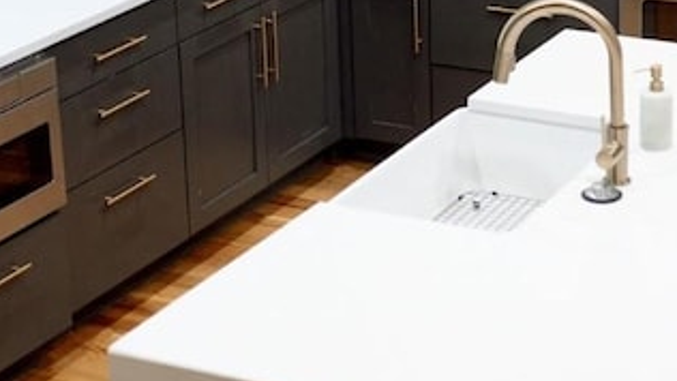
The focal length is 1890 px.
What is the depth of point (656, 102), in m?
3.90
